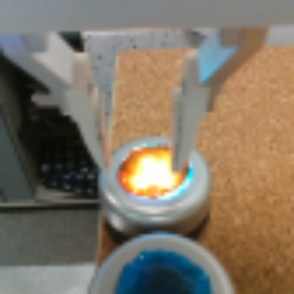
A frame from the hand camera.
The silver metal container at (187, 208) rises 4.0 cm from the table.
